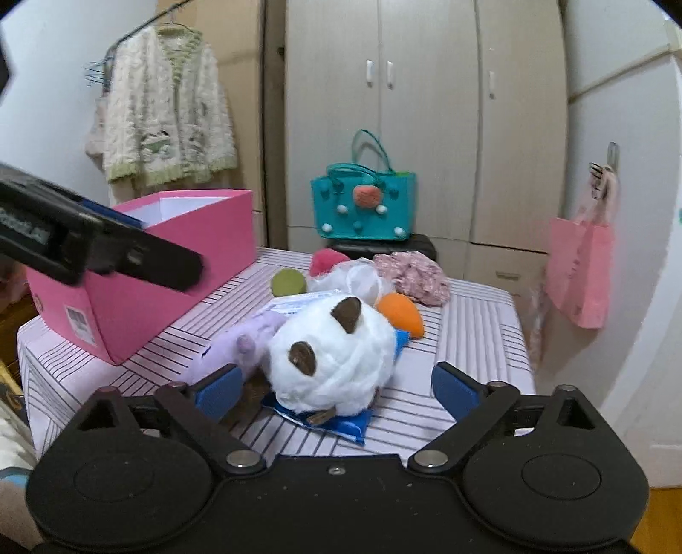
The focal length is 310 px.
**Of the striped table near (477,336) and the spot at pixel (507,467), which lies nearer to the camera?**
The spot at pixel (507,467).

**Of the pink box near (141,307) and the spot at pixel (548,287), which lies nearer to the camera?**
The pink box near (141,307).

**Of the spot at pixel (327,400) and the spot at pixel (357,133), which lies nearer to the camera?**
The spot at pixel (327,400).

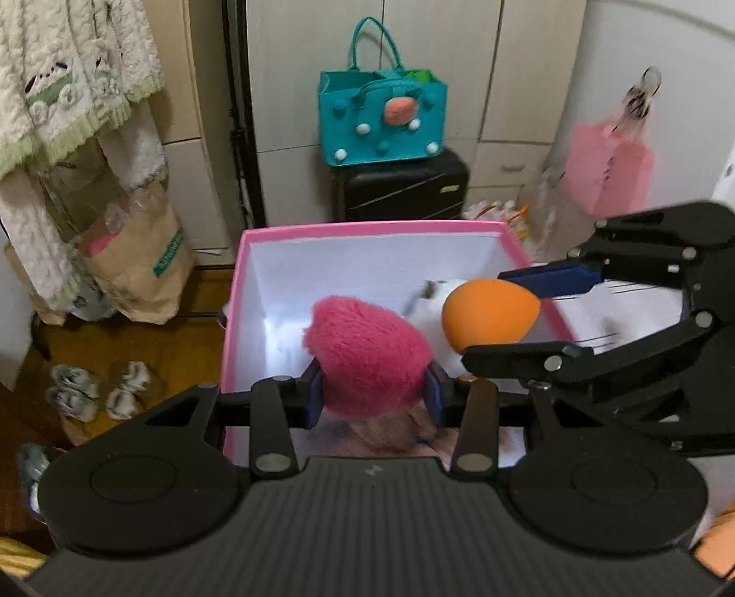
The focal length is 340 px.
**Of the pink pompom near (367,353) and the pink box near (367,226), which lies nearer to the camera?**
The pink pompom.

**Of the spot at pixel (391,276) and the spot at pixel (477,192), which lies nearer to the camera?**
The spot at pixel (391,276).

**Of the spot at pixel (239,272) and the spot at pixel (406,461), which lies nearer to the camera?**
The spot at pixel (406,461).

